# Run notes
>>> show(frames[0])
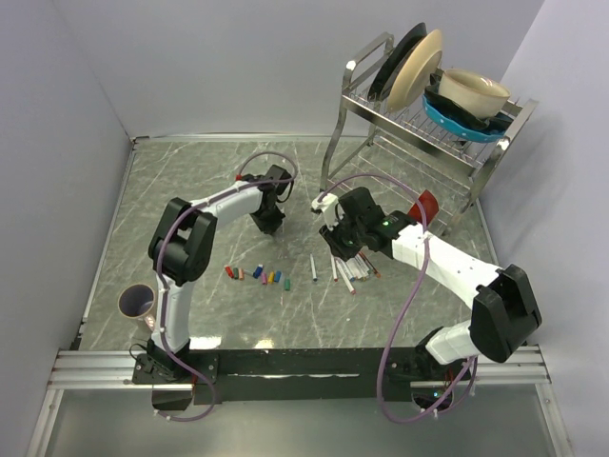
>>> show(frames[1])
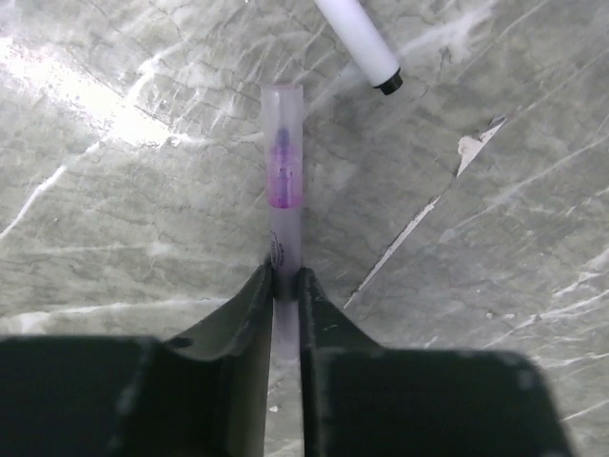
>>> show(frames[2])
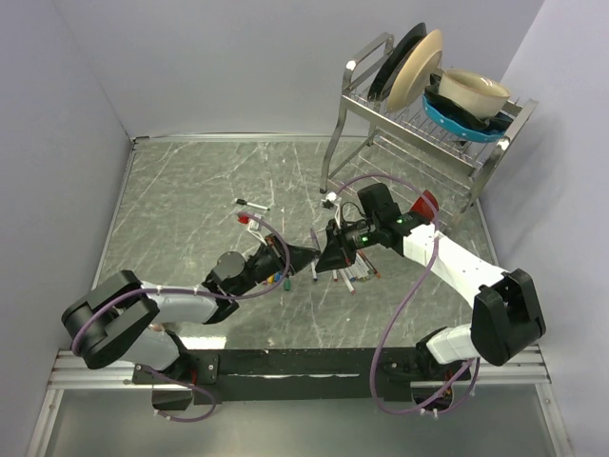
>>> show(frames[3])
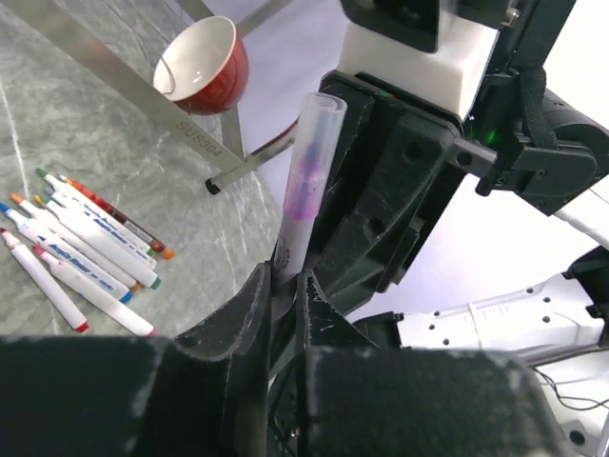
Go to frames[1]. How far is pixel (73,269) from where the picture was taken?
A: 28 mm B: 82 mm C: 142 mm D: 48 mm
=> C: 142 mm
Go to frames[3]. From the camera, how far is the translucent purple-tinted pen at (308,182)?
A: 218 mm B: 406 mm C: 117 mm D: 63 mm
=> C: 117 mm
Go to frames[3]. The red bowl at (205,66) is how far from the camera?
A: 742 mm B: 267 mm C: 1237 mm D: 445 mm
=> D: 445 mm
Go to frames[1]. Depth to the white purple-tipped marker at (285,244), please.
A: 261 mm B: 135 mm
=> B: 135 mm
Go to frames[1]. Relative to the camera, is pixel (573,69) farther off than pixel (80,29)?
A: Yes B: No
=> A: Yes
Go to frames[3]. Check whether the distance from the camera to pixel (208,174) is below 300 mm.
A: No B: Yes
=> A: No
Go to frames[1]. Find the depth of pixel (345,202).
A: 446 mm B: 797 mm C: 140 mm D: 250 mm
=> C: 140 mm
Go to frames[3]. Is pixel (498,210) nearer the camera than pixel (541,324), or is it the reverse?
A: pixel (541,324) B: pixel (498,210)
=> A: pixel (541,324)
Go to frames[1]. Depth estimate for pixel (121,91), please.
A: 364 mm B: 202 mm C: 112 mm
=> C: 112 mm
